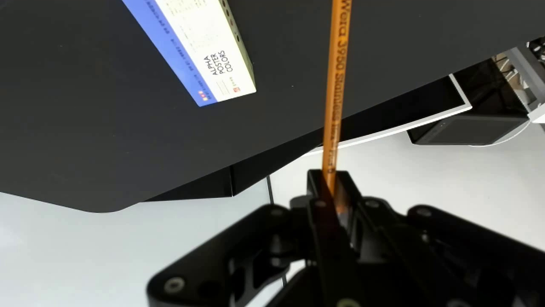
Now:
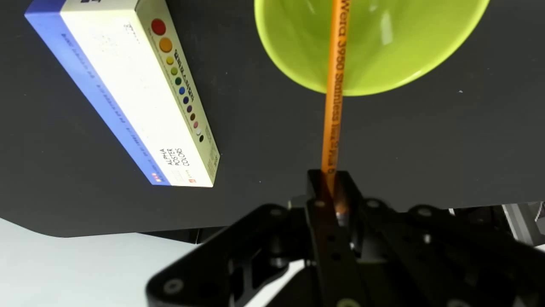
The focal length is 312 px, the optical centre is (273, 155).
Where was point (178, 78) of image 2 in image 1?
out of view
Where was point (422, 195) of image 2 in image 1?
[448, 57]
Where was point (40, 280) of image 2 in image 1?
[104, 261]
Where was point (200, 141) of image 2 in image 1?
[238, 41]
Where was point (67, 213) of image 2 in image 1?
[117, 179]
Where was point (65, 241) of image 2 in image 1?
[114, 223]
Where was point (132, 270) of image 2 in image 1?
[182, 233]
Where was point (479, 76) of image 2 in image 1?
out of view
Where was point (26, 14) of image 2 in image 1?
out of view
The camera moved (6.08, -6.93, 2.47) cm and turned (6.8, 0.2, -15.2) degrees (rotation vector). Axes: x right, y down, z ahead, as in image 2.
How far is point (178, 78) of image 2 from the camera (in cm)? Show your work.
In image 1: out of view, so can't triangulate
Estimated depth ≈ 24.7 cm
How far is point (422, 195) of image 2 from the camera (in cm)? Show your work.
In image 1: (448, 57)
Lens distortion: small
Without the rotation = (448, 57) rotated by (-6.8, -0.2, 15.2) degrees = (457, 144)
Shift in y = 144 − 195 = -51 px
Pixels from centre = 144 − 155 = -11 px
Depth = (focal length × move down − pixels from centre × move ahead) ÷ shift = (312 × (-6.93) − (-11) × 2.47) ÷ (-51) = (-2162.16 − (-27.17)) ÷ (-51) = -2134.99 ÷ (-51) = 41.9 cm
